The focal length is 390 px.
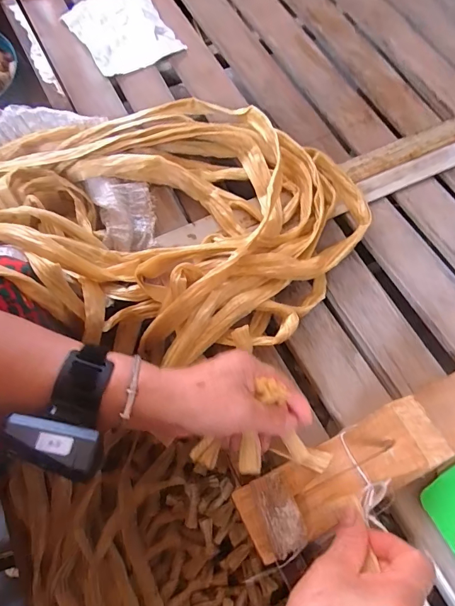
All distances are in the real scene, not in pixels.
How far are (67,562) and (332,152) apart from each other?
1.905 ft

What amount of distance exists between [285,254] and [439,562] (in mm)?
301

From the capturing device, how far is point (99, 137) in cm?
47.6

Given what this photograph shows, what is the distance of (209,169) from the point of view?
0.496m

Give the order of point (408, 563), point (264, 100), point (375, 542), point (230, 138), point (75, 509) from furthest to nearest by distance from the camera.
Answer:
point (264, 100), point (230, 138), point (75, 509), point (375, 542), point (408, 563)

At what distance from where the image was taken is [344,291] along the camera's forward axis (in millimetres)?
434

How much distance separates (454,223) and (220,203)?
0.276 metres

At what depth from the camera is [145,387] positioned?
283mm

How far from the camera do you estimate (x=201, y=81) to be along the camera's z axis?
22.74 inches

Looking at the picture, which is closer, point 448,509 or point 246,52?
point 448,509

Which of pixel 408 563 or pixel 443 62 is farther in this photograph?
pixel 443 62

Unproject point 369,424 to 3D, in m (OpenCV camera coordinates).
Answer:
(0.101, 0.091, 0.281)

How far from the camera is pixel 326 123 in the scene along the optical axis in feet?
1.779

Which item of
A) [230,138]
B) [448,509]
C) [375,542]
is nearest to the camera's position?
[375,542]

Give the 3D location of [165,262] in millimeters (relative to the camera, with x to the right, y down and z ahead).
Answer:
(-67, -38, 401)

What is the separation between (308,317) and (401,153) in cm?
27.1

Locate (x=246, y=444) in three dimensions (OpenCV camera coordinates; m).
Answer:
(0.013, 0.118, 0.306)

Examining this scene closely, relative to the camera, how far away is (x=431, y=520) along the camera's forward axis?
1.051 feet

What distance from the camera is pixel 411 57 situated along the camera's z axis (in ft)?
1.999

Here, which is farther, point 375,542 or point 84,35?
point 84,35

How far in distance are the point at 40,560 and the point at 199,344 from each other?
11.71 inches

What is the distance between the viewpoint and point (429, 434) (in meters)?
0.241

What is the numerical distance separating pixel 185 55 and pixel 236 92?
8.9 centimetres
